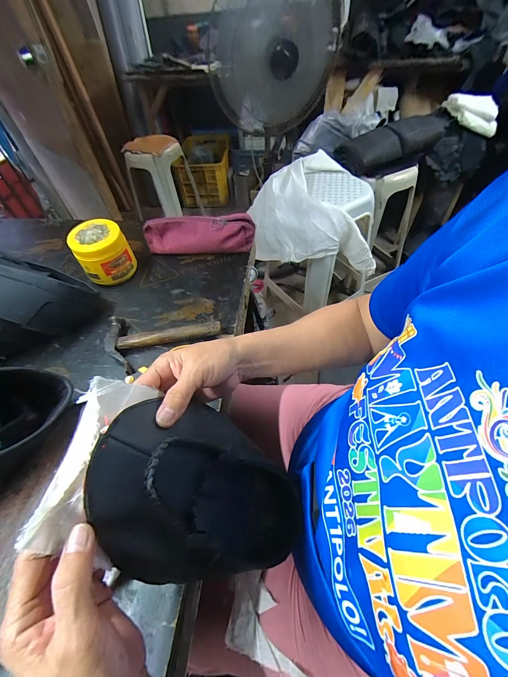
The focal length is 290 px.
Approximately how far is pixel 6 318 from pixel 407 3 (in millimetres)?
1846

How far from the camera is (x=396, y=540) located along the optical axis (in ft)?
0.618

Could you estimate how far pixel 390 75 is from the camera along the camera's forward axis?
1.263m

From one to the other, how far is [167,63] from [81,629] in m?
2.195

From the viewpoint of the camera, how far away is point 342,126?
1231 millimetres

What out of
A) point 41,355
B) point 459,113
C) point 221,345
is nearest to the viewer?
point 221,345

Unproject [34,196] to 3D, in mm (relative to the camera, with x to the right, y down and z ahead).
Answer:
(-1437, -931, 1883)

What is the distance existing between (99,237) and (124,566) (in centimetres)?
49.6

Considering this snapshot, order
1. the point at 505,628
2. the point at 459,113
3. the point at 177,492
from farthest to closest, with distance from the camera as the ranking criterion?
the point at 459,113 → the point at 177,492 → the point at 505,628

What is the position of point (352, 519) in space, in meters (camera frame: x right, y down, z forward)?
(0.078, 0.144, 0.229)

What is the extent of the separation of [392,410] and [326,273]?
937 mm

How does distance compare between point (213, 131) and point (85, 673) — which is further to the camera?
point (213, 131)

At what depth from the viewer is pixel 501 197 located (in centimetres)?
18.8

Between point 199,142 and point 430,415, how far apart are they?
2.449 metres

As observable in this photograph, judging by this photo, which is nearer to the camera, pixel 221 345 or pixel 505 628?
pixel 505 628

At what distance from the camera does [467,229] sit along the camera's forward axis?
19.9cm

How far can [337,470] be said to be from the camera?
25.8 centimetres

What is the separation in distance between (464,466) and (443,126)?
4.653ft

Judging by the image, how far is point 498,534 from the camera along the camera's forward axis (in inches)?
5.87

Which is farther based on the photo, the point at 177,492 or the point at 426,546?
the point at 177,492

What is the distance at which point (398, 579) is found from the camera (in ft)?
0.589

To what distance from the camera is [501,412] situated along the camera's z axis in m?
0.162

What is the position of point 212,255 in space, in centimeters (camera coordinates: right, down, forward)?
(-8.7, -17.5, 60.3)
